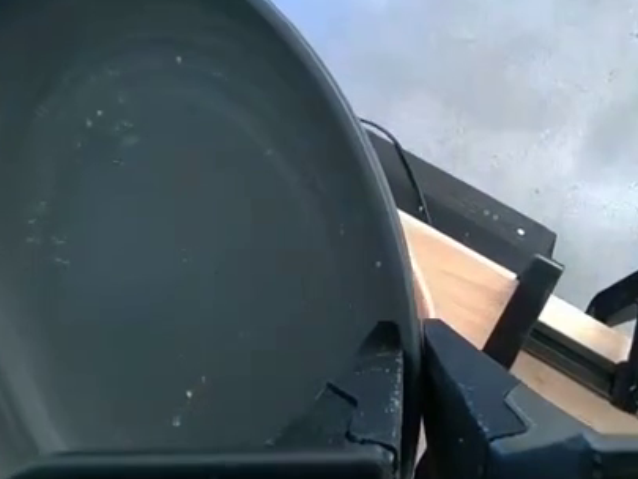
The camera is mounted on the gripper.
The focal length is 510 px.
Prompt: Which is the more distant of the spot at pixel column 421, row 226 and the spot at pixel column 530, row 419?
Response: The spot at pixel column 421, row 226.

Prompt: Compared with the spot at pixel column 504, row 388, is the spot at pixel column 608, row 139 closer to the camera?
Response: Nope.

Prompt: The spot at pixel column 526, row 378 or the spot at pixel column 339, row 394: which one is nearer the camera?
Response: The spot at pixel column 339, row 394.

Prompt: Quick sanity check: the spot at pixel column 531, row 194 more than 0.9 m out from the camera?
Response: Yep.

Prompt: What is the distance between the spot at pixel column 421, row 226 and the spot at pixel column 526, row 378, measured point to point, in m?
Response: 0.175 m.

